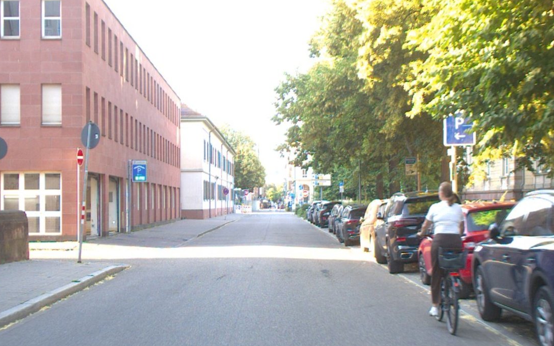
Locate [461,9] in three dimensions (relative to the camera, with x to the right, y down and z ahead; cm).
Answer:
(450, -378, 2018)

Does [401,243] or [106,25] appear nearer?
[401,243]

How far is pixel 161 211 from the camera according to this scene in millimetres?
53196

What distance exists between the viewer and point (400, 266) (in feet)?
61.1

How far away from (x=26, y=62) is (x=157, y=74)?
2132 centimetres

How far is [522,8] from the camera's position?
18.4m

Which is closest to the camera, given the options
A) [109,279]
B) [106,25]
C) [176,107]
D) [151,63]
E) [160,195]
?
[109,279]

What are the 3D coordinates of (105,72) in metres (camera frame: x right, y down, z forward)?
(-7.12, -3.97, 34.01)

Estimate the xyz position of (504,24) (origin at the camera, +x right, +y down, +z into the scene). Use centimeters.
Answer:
(514, -321, 1875)

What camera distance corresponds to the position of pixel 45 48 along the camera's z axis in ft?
97.4

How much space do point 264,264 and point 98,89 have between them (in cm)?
1484

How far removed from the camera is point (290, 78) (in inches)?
1885

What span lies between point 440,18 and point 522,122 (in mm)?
3111

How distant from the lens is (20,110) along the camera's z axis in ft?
97.7

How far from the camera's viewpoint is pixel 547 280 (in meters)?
8.83

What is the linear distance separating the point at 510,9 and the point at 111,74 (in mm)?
20756

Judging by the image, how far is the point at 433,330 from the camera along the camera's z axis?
10.3 metres

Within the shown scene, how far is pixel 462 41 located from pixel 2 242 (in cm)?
1178

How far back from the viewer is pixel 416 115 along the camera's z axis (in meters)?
31.4

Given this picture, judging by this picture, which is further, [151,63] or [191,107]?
[191,107]

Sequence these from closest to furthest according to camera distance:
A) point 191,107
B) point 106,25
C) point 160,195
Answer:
point 106,25 → point 160,195 → point 191,107

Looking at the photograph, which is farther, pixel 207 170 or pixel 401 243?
pixel 207 170

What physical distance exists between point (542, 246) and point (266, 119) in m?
41.0
